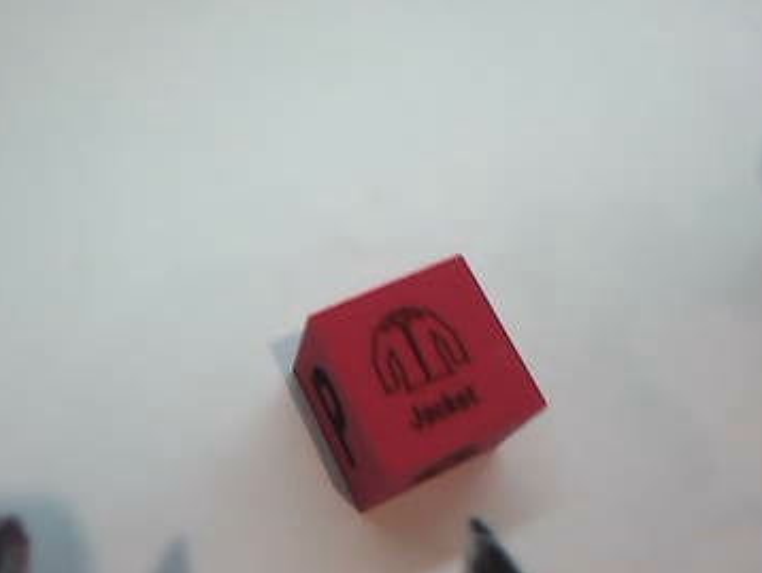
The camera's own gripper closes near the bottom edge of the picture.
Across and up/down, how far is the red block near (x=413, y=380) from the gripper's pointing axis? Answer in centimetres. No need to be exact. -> right: 3 cm / down: 10 cm
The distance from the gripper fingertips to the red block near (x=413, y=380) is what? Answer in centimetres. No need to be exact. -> approximately 18 cm
